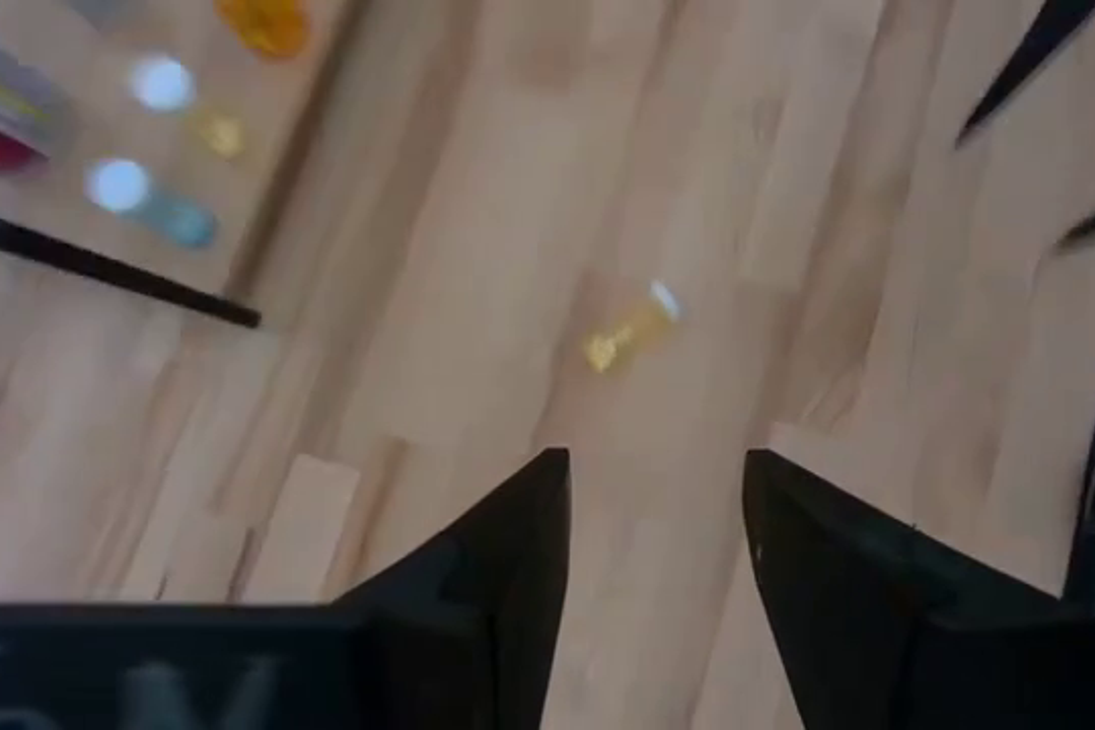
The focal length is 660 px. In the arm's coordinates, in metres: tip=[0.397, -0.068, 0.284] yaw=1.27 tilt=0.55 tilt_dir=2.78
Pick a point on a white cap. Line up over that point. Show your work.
White cap: at (118, 175)
Going straight down, the gripper lands at: (608, 501)
Offset right in the picture ≈ -0.236 m
Offset up in the picture ≈ 0.150 m
Picture right, in the arm's axes = (cos(yaw), sin(yaw)) = (cos(1.27), sin(1.27)) = (0.296, 0.955)
Picture up, in the arm's axes = (-sin(yaw), cos(yaw)) = (-0.955, 0.296)
Move = offset right × picture right + offset up × picture up = -0.236 × (0.296, 0.955) + 0.150 × (-0.955, 0.296) = (-0.213, -0.181) m
New position = tip + move = (0.397, -0.068) + (-0.213, -0.181) = (0.184, -0.249) m
Length of the move = √((-0.213)² + (-0.181)²) = 0.280 m
Lined up already (within 0.02 m)? 0.280 ≥ 0.02, so no
